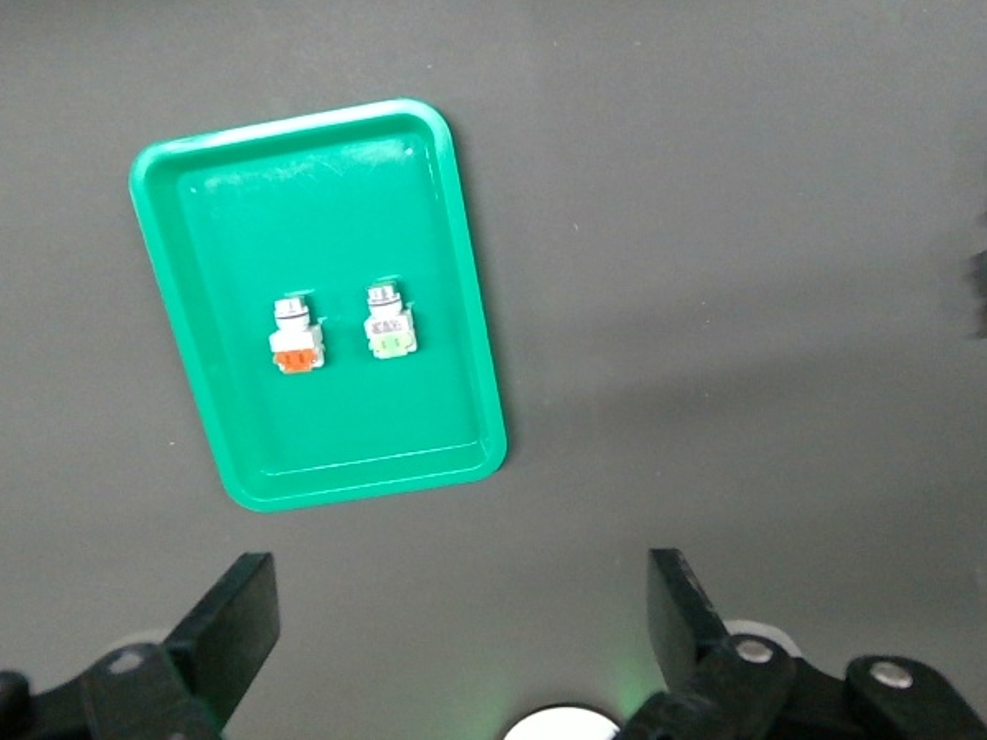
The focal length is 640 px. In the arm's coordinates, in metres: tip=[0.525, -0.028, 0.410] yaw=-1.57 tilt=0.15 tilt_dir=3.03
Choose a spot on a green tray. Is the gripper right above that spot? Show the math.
Green tray: at (329, 204)
Where the gripper would land: (500, 311)
Error right in the picture ≈ -0.143 m
Error up in the picture ≈ 0.097 m
Picture right, in the arm's axes = (cos(yaw), sin(yaw)) = (cos(-1.57), sin(-1.57)) = (0.001, -1.000)
Picture up, in the arm's axes = (-sin(yaw), cos(yaw)) = (1.000, 0.001)
Move = error right × picture right + error up × picture up = -0.143 × (0.001, -1.000) + 0.097 × (1.000, 0.001) = (0.097, 0.143) m
Target = tip + move = (0.525, -0.028) + (0.097, 0.143) = (0.622, 0.115) m
Distance to move = √(0.097² + 0.143²) = 0.173 m
Lined up (within 0.02 m)? 0.173 ≥ 0.02, so no
